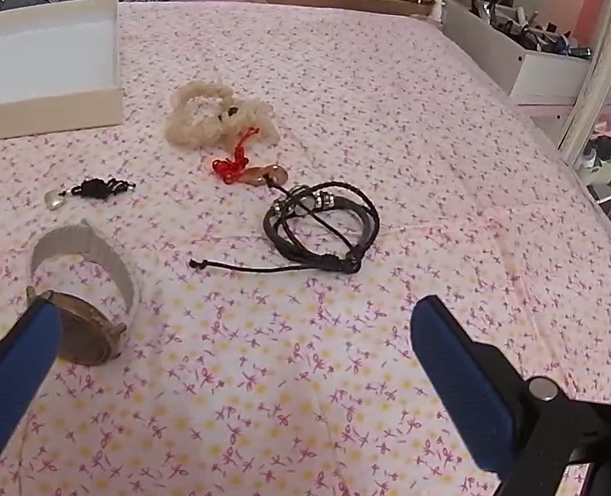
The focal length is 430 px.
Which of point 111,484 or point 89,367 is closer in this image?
point 111,484

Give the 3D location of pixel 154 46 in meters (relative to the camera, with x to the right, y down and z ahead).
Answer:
(-0.159, -0.216, 0.398)

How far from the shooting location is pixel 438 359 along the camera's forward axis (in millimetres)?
98

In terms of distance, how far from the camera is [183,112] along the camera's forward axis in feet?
0.983

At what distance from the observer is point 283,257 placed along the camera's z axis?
24.8 centimetres

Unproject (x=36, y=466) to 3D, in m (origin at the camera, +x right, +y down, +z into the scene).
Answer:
(-0.110, 0.103, 0.141)

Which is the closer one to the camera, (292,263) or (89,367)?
(89,367)

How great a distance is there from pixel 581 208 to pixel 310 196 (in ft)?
0.858

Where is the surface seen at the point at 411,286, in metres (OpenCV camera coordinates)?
(0.064, 0.024, 0.251)

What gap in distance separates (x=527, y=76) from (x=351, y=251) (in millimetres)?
566

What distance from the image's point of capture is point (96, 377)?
17.9cm

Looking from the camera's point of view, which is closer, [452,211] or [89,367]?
[89,367]

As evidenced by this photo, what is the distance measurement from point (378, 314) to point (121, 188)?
0.178 m

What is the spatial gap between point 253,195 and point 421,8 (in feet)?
2.091

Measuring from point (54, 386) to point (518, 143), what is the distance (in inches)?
16.72

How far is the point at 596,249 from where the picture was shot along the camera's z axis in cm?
29.9

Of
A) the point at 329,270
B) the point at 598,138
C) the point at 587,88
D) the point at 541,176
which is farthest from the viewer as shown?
the point at 598,138

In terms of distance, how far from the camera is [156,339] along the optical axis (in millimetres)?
199

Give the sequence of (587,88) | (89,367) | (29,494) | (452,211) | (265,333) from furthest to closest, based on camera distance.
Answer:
(587,88) → (452,211) → (265,333) → (89,367) → (29,494)

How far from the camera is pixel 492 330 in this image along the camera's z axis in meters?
0.239

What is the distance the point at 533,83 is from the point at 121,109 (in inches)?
25.77

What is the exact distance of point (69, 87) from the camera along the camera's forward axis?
0.324m

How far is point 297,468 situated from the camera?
0.173 m
